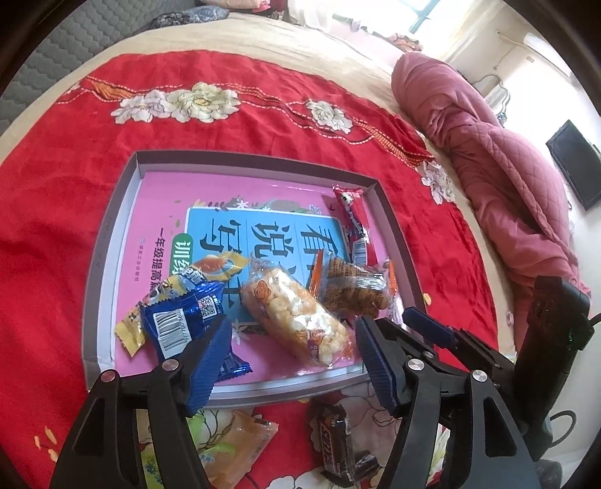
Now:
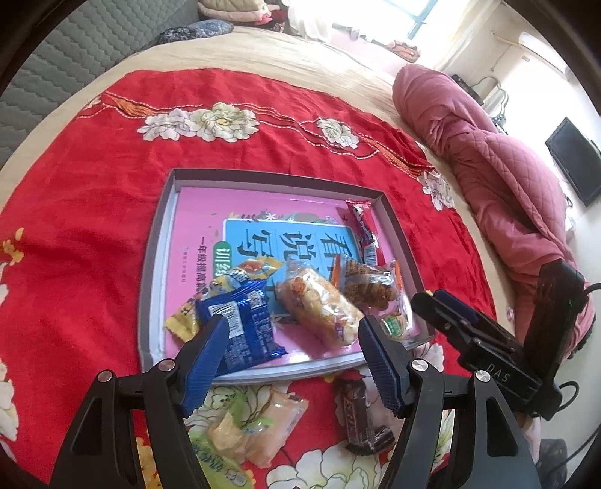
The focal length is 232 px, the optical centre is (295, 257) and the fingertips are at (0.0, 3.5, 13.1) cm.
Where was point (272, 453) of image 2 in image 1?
[235, 479]
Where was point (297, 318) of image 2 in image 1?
[265, 328]
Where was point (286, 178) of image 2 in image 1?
[264, 161]
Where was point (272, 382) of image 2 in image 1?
[235, 402]
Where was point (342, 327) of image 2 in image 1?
[317, 346]
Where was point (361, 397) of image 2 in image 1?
[341, 423]
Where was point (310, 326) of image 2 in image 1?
[280, 339]
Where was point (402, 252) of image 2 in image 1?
[398, 250]
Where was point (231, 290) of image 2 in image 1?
[184, 293]
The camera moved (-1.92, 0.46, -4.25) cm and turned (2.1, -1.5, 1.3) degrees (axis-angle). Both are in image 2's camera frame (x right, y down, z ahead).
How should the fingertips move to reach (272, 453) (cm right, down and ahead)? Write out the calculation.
In image 1: (235, 479)
Lens distortion: too large to triangulate
Estimated depth ≈ 14.7 cm
Right of the camera ≈ -2.0 cm
Down from the camera ≈ 16.9 cm
From the fingertips = (right, down, depth) − fingertips = (-2.0, 16.9, 14.7) − (0.0, 3.5, 13.1) = (-2.0, 13.4, 1.6) cm
Between the fingers? no
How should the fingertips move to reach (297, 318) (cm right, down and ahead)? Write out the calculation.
In image 1: (265, 328)
Lens distortion: small
Without the rotation = (265, 328) rotated by (-2.1, 1.5, -1.3) degrees = (273, 338)
Parallax in x = 273 − 297 = -24 px
Pixels from centre = 273 − 295 = -22 px
Depth = (focal length × move right − pixels from centre × move ahead) / parallax = (232 × (-1.92) − (-22) × (-4.25)) / (-24) = (-445.44 − 93.5) / (-24) = -538.94 / (-24) = 22.5 cm
Right of the camera = (x − centre x) × depth / focal length = (297 − 295) × 22.5 / 232 = 0.2 cm
Down from the camera = (y − centre y) × depth / focal length = (318 − 257) × 22.5 / 232 = 5.9 cm
From the fingertips = (right, down, depth) − fingertips = (0.2, 5.9, 22.5) − (0.0, 3.5, 13.1) = (0.2, 2.4, 9.4) cm
Between the fingers? no
